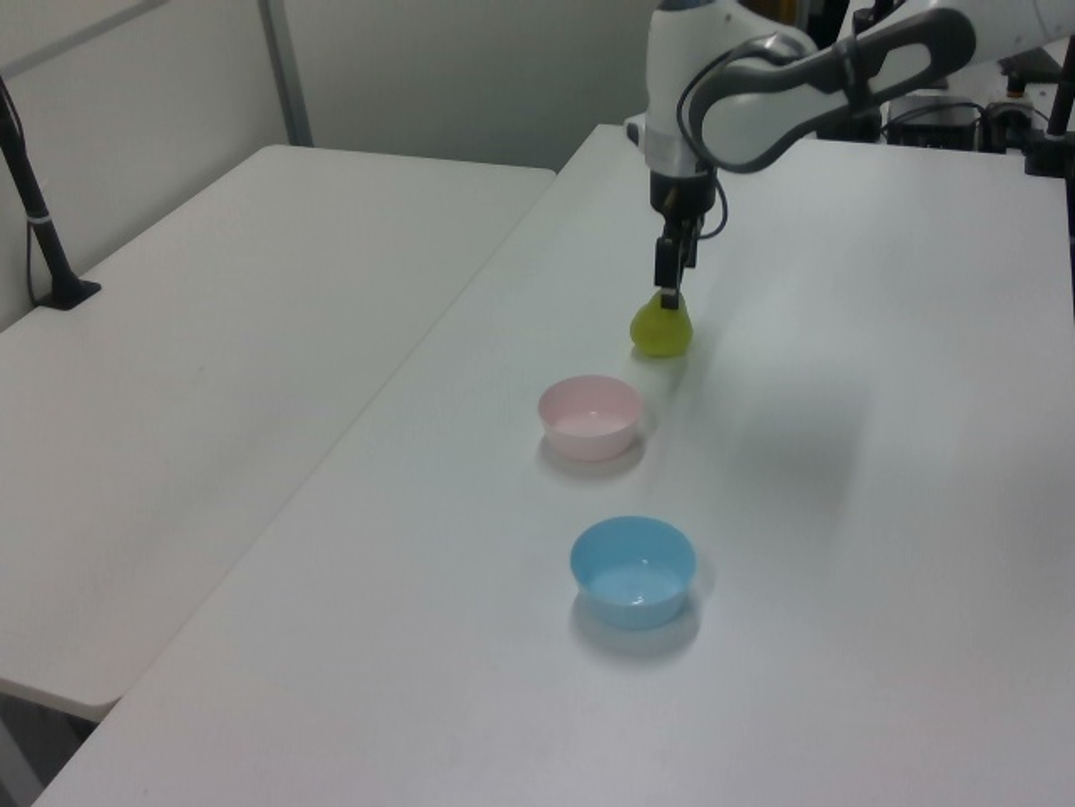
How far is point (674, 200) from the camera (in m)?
1.134
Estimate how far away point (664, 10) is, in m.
1.018
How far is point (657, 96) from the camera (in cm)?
106.6
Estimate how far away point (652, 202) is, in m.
1.161
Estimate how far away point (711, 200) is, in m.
1.146
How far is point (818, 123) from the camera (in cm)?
93.3
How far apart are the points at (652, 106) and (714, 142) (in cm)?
14.2
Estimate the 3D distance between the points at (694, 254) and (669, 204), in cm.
13.8
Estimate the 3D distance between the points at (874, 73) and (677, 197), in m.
0.282
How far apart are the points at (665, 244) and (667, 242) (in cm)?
0.3
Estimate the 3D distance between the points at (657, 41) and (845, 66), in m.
0.212
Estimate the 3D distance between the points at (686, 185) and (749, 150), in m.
0.163
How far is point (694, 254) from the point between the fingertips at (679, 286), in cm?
4.9
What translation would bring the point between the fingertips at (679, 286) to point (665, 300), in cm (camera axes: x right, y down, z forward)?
-2.3, 2.1, -5.0
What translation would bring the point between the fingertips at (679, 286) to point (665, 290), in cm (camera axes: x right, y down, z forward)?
-2.4, 1.1, -5.9
